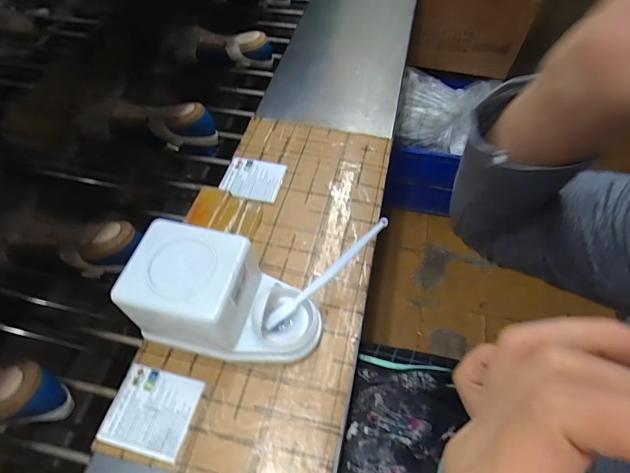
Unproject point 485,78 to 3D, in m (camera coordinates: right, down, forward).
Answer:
(0.607, -0.562, 1.386)

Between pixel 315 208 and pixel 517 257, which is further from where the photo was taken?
pixel 315 208

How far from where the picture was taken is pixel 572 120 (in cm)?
18.3

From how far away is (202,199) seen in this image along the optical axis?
0.513 metres

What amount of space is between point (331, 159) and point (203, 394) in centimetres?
36.3

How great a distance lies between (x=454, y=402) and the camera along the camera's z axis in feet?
1.428

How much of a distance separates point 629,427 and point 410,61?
60.44 inches

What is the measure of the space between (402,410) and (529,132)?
34.4 cm

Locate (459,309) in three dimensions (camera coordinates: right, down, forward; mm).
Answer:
(492, 249, 1331)

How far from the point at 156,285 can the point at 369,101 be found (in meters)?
0.491

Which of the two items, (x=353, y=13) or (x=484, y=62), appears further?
(x=484, y=62)

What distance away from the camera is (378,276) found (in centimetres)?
135.1

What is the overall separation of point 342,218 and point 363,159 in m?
0.117

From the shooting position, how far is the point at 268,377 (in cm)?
41.3

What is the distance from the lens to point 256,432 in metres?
0.383

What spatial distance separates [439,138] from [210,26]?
2.494 ft

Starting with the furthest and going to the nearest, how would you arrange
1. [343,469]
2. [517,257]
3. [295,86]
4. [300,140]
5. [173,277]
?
[295,86], [300,140], [343,469], [173,277], [517,257]

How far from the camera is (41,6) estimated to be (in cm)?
120.4

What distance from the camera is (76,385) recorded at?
45.9 centimetres

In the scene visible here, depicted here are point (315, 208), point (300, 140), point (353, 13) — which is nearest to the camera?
point (315, 208)

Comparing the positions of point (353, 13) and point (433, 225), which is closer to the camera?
point (353, 13)

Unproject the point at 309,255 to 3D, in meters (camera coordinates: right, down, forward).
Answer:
(-0.007, 0.024, 0.497)

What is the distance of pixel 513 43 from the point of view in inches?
52.12
